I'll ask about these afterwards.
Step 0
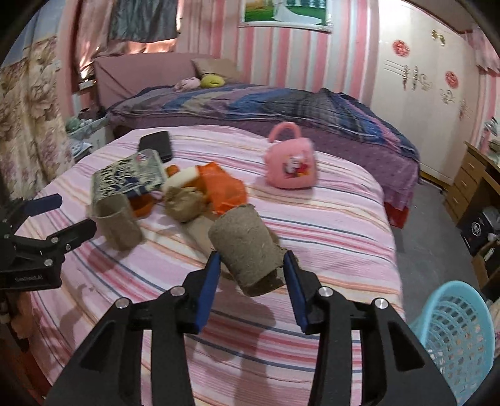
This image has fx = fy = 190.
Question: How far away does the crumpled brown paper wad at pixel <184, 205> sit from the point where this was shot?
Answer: 21.0 cm

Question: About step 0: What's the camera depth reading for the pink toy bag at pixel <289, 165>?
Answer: 26.1 cm

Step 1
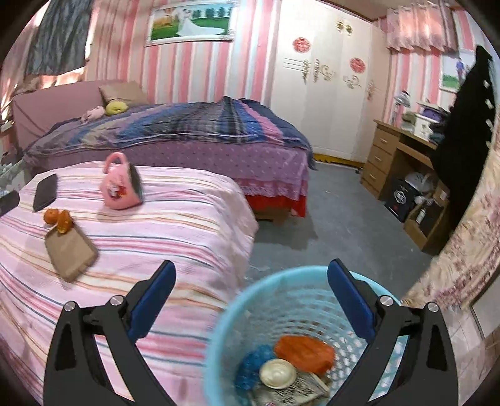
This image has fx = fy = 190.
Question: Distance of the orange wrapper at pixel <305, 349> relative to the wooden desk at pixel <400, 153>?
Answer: 182.5 cm

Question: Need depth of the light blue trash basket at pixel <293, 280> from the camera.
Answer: 22.3 cm

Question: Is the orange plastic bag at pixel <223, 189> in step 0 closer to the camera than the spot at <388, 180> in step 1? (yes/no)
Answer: yes

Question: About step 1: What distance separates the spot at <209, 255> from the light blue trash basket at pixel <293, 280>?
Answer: 11.6 cm

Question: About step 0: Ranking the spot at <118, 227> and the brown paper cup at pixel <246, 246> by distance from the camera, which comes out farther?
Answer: the spot at <118, 227>

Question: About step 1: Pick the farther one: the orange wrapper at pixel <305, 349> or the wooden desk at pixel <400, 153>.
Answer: the wooden desk

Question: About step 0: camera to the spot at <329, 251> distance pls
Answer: 19.6 cm

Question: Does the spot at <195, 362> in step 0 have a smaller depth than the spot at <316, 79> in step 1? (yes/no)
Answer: yes

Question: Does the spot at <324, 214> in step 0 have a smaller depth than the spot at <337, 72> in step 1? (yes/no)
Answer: yes

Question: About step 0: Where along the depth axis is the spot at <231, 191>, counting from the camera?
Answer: 24.4 cm

